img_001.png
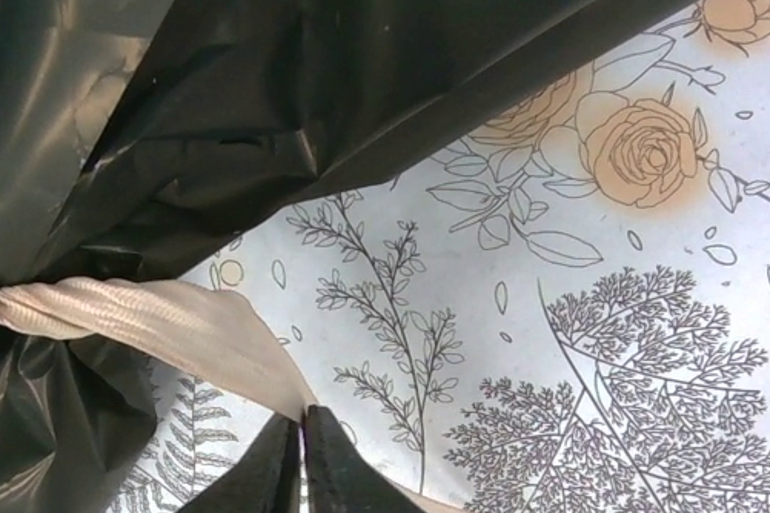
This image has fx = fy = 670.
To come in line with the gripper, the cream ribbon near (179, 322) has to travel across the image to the right.
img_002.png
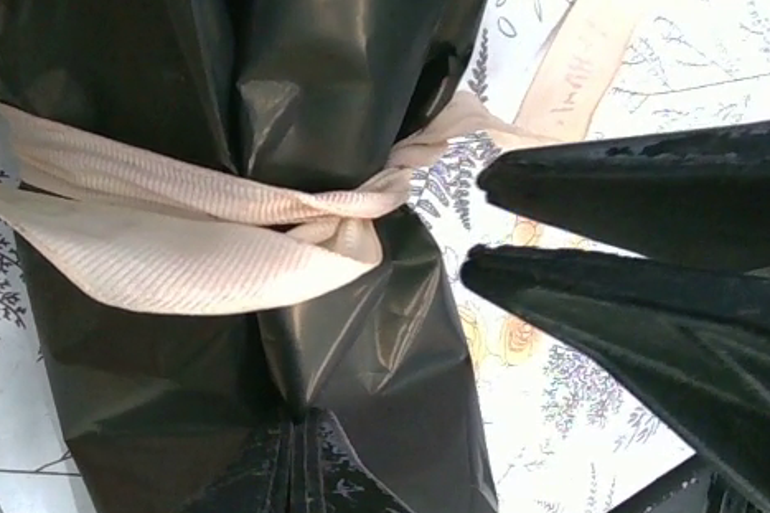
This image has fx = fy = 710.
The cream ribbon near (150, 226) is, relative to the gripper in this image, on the left.
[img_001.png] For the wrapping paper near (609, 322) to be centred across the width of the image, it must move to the left.
